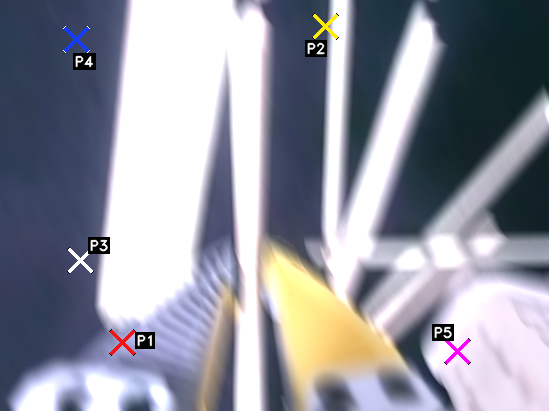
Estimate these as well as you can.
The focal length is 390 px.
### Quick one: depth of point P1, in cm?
Around 8.6 cm.

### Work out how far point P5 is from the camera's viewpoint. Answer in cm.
About 20.4 cm.

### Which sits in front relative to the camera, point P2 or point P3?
I'd say point P2.

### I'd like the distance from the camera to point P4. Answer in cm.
That's 16.6 cm.

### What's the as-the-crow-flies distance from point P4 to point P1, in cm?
About 13.7 cm, straight-line.

